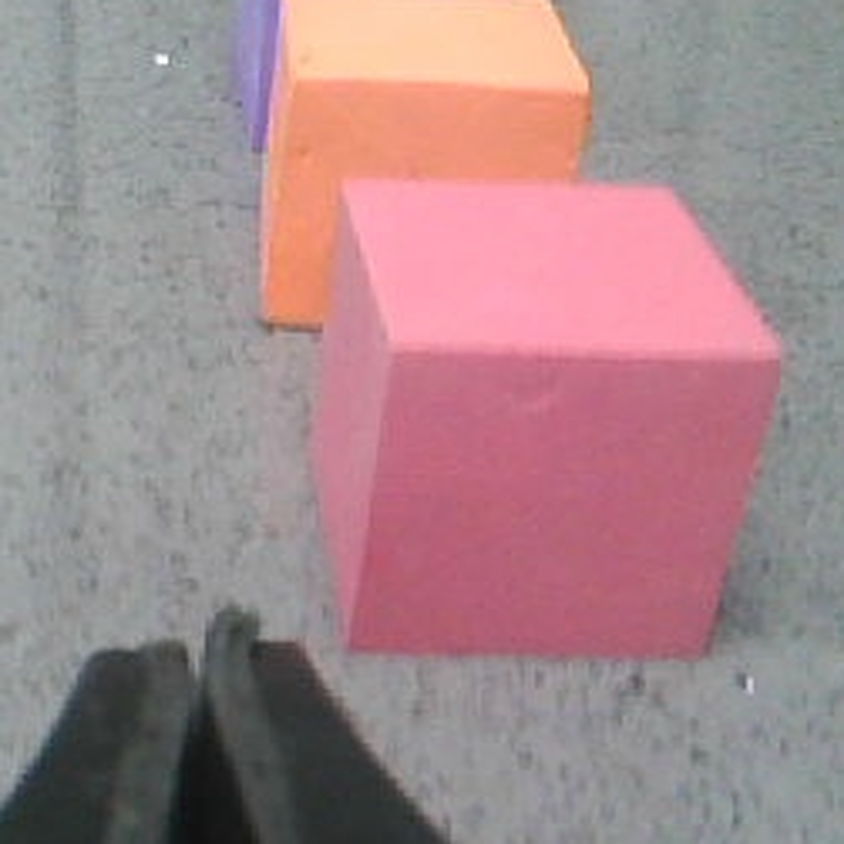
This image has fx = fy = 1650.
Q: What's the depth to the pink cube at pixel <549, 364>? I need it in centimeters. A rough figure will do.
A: 24
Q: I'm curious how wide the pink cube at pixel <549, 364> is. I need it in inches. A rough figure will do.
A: 3
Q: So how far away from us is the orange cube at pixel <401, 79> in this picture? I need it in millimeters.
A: 329
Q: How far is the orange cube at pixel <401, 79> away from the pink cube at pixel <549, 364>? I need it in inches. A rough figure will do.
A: 4
